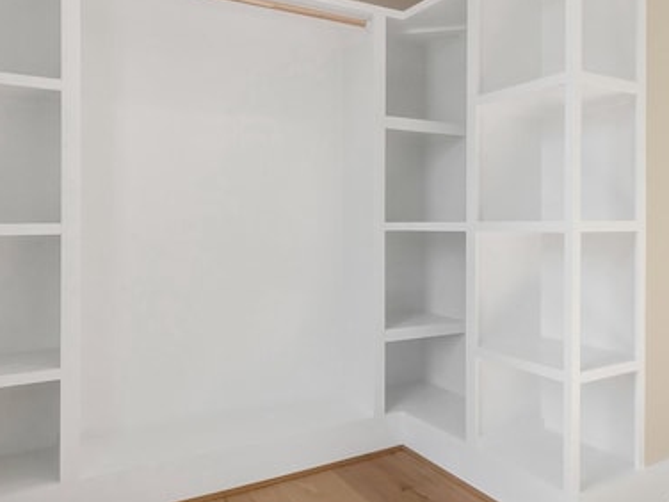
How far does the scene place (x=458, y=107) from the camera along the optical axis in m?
2.51

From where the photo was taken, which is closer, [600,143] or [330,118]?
[600,143]

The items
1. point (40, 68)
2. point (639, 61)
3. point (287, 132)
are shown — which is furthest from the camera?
point (287, 132)

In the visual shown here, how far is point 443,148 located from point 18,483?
199cm

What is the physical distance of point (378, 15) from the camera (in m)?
2.22

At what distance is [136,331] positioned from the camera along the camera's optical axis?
2.21m

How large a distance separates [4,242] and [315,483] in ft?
4.42

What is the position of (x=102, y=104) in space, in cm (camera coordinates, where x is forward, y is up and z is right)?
(209, 53, -82)

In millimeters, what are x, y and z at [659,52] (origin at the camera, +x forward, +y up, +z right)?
(1693, 637, 1043)

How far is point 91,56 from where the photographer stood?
2073 mm

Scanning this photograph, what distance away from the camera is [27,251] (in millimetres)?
2035

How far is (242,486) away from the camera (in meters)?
2.03

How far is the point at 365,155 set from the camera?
7.60 feet

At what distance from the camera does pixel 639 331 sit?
1.68 m

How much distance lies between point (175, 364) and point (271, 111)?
3.55 feet

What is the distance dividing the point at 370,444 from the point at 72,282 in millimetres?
1245

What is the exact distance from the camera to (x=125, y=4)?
211 centimetres

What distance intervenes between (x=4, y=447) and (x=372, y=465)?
1272mm

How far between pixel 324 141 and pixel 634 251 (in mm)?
1346

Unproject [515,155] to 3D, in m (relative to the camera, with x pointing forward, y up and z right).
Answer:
(2.05, 0.36, 0.68)

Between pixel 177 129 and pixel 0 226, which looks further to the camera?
pixel 177 129

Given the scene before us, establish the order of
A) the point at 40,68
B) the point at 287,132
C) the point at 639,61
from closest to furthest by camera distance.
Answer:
the point at 639,61, the point at 40,68, the point at 287,132
